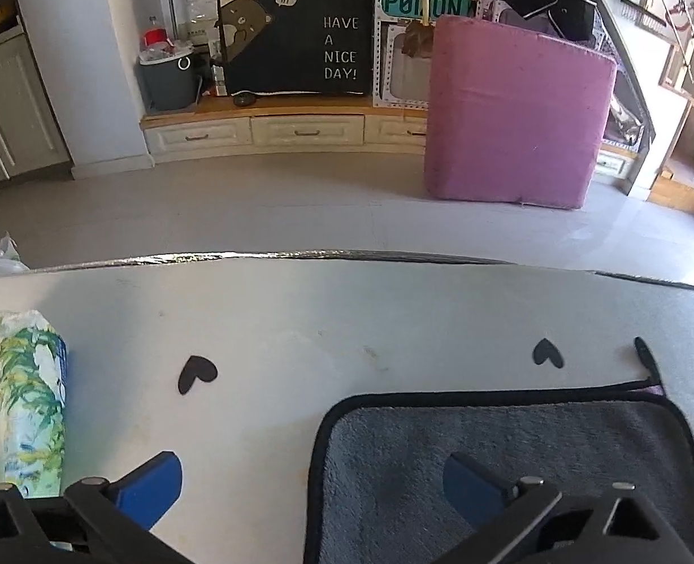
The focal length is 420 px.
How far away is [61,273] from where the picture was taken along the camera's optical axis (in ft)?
1.08

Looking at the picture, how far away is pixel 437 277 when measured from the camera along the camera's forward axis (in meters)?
0.34

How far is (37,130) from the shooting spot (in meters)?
1.59

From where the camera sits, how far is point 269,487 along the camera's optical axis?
8.61 inches

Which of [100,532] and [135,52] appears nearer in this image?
[100,532]

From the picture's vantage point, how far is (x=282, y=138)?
5.800ft

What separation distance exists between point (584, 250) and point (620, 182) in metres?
0.75

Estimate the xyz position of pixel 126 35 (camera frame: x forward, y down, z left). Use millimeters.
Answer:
(1399, -1109, 882)

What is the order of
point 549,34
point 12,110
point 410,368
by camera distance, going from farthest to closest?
1. point 12,110
2. point 549,34
3. point 410,368

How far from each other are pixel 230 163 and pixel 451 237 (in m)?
1.00

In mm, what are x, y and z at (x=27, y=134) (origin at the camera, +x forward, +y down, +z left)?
(1593, -841, 1562)

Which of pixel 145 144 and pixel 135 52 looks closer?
pixel 135 52

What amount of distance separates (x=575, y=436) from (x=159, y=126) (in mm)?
1913

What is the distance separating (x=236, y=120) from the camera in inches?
66.29

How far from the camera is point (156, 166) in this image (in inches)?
71.13

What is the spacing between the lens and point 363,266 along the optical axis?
342mm

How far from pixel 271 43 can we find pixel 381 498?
175.3cm
